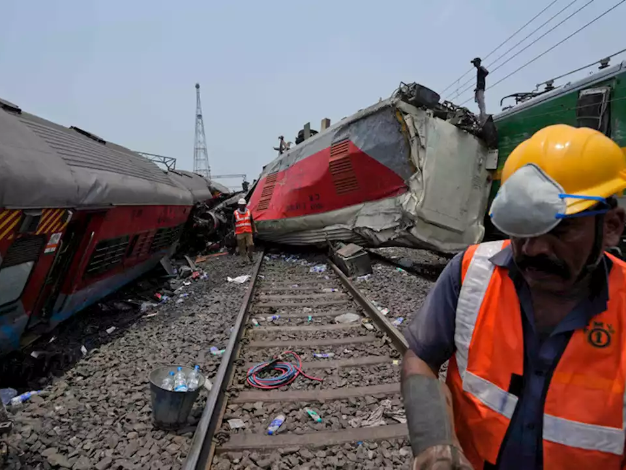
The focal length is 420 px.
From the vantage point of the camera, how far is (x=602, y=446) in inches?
42.3

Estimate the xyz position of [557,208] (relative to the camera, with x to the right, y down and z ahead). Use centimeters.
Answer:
(59, -6, 105)

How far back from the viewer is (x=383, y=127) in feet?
26.7

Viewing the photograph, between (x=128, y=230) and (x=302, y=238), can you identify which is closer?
(x=128, y=230)

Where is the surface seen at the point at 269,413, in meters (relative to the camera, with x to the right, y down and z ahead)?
(-0.34, 1.39, 3.27)

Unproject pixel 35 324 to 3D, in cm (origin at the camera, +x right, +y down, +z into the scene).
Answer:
(-286, 92, 425)

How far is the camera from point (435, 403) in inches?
48.9

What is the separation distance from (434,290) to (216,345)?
148 inches

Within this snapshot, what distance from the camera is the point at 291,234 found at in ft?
36.7

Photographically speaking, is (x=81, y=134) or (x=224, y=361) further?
(x=81, y=134)

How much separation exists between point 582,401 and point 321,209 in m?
8.80

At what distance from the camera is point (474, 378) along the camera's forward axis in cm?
125

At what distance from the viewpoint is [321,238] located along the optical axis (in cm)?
993

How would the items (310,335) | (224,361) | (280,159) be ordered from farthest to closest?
(280,159) > (310,335) > (224,361)

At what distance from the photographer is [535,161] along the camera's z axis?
1115mm

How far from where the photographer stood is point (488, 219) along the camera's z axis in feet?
29.2

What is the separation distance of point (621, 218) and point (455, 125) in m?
7.54

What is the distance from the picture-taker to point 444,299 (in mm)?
1347

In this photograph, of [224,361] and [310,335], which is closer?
[224,361]

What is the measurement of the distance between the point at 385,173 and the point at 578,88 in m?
3.25

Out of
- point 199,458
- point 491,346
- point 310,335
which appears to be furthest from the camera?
point 310,335

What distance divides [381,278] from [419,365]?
667 cm

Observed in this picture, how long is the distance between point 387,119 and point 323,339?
4.85 meters
